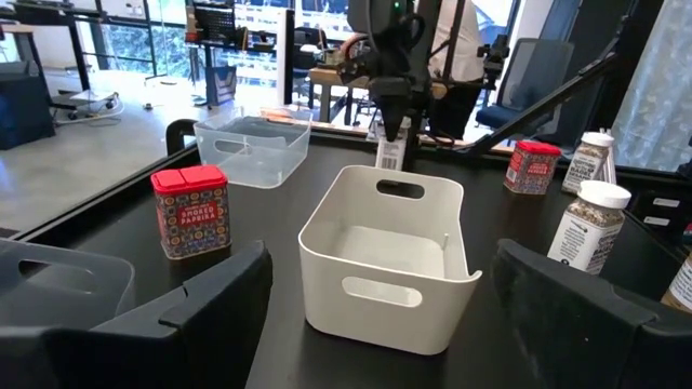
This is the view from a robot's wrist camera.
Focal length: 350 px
Would pulling the white-lidded jar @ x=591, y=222 to the right bring it closer to the centre of the photo?
=> No.
Where should a text box go to avoid covering the white-lidded jar, right or left?
=> Left.
